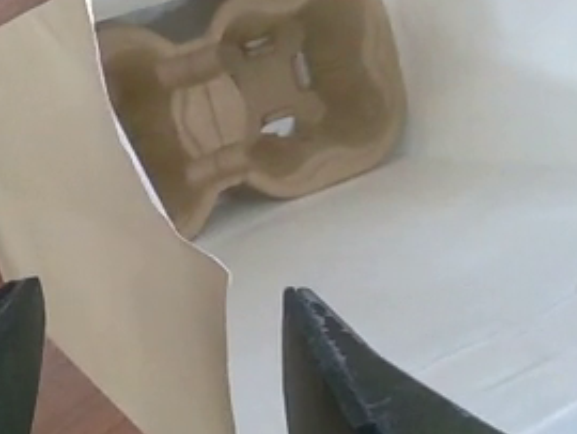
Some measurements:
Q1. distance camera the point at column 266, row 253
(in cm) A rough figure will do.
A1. Roughly 36 centimeters.

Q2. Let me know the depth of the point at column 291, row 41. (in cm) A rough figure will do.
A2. Around 43 centimeters.

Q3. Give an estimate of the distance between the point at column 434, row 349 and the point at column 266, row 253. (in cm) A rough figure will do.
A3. I'd say 12 centimeters.

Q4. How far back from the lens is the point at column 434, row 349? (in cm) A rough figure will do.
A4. Estimated at 25 centimeters.

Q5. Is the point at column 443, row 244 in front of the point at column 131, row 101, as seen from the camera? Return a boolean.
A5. True

